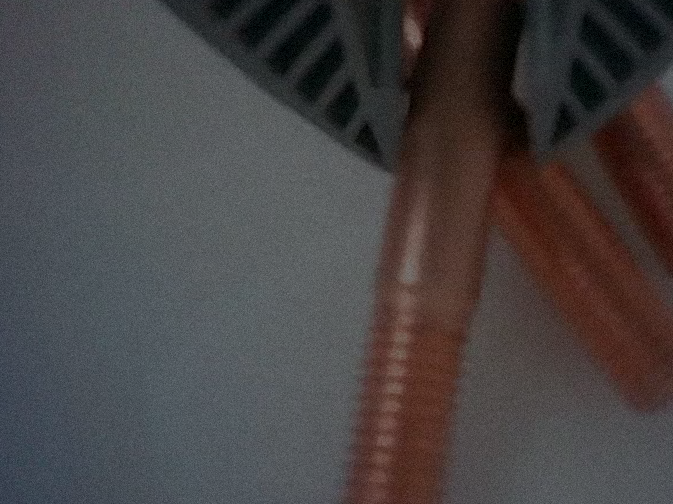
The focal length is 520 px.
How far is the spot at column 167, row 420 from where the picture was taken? around 175 mm
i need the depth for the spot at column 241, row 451 around 178 mm
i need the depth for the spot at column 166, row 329 around 162 mm
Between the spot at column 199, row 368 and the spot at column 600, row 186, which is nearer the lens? the spot at column 600, row 186
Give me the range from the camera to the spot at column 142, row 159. around 140 mm
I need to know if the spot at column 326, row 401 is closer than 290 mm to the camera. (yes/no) yes
